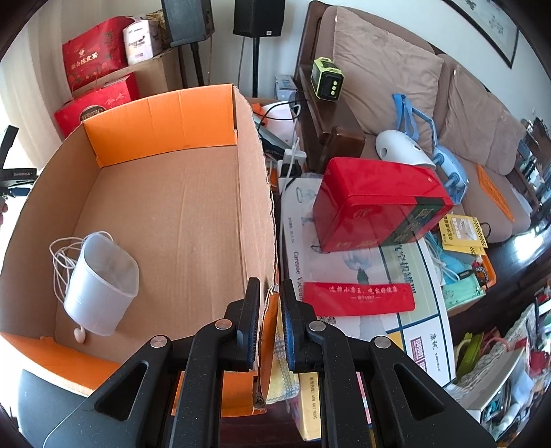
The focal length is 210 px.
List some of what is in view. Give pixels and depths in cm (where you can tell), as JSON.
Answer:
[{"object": "coiled earphone cable", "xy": [60, 262]}, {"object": "cardboard box", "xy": [179, 214], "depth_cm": 21.7}, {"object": "white plastic cup", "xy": [101, 283]}]

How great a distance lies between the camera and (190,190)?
0.774 ft

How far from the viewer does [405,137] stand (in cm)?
53.5

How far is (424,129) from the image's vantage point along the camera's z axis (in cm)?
64.0

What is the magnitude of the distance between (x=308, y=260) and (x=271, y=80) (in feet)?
3.179

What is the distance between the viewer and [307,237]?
0.311 m

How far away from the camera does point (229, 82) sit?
2.699 feet

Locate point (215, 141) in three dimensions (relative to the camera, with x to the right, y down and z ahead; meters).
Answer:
(-0.077, -0.123, 0.274)

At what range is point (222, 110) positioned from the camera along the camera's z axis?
23.9 cm

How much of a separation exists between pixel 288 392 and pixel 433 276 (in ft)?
1.036

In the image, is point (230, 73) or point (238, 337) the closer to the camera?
point (238, 337)

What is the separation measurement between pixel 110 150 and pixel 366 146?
2.323 ft

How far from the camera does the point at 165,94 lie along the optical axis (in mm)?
204

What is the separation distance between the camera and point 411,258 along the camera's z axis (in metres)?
0.305

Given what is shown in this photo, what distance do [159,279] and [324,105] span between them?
0.489 meters

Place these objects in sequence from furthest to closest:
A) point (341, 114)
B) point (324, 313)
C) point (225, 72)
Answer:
point (225, 72) > point (341, 114) > point (324, 313)

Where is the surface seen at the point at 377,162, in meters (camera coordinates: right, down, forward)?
(0.142, -0.088, 0.246)

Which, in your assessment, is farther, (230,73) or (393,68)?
(230,73)
